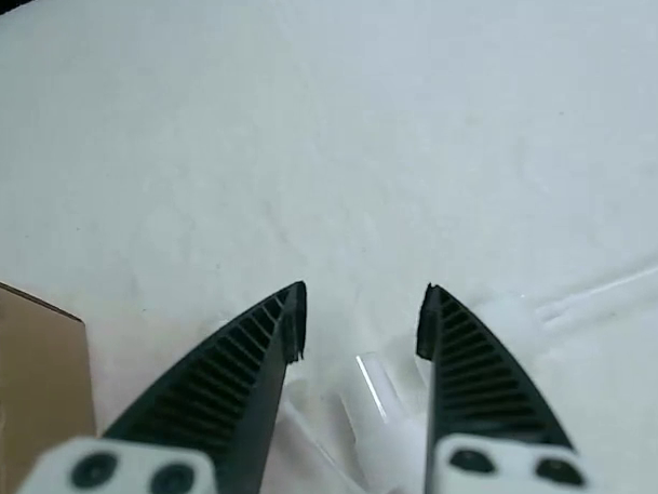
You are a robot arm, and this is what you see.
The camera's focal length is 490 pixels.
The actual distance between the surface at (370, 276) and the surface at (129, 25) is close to 23 centimetres.
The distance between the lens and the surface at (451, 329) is 12 centimetres.
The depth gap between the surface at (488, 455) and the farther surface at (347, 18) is 20 centimetres.
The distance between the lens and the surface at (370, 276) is 21 centimetres.
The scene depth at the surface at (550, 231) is 20 centimetres.
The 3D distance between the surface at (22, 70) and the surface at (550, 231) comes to 32 centimetres.
